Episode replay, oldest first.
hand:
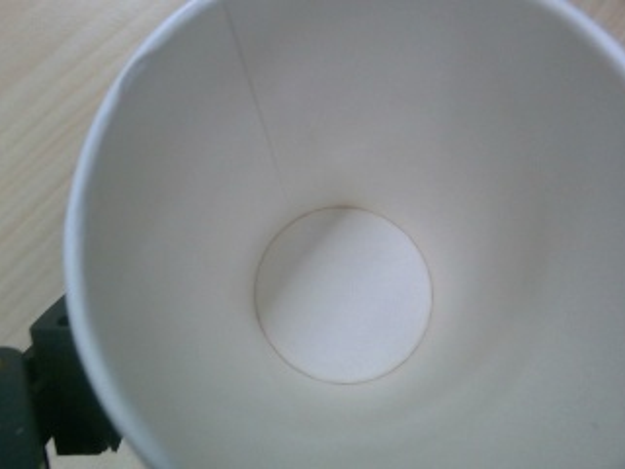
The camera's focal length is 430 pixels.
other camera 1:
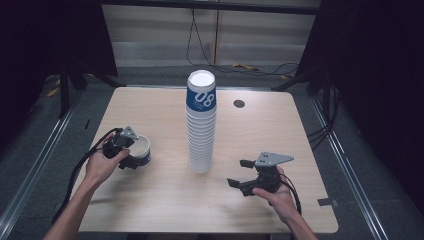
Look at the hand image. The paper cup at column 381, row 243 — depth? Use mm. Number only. 138
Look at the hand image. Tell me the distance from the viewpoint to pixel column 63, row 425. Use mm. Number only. 65
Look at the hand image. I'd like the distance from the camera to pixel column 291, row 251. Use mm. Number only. 137
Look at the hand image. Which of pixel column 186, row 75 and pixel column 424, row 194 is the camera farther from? pixel column 424, row 194
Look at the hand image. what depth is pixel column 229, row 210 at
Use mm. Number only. 100
